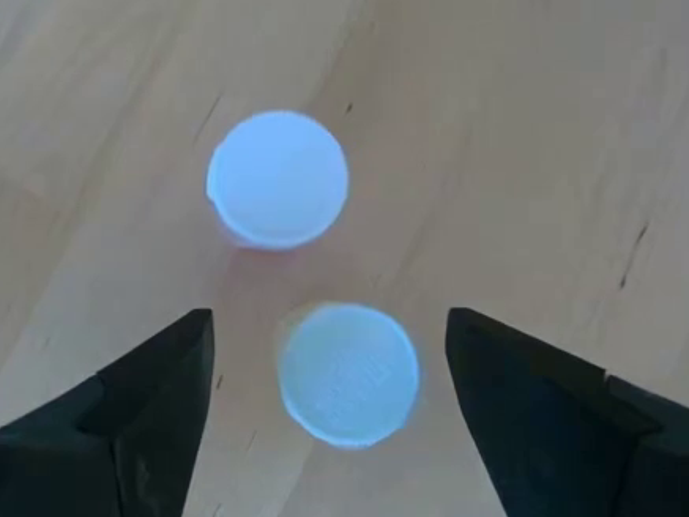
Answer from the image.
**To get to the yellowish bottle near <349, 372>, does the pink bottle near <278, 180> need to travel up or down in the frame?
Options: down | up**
down

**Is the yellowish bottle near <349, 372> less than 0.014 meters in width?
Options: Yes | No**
No

